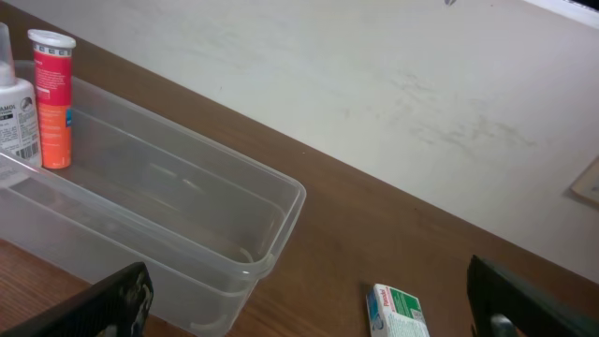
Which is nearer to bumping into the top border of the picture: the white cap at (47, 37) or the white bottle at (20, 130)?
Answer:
the white cap
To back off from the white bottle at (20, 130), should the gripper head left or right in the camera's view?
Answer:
right
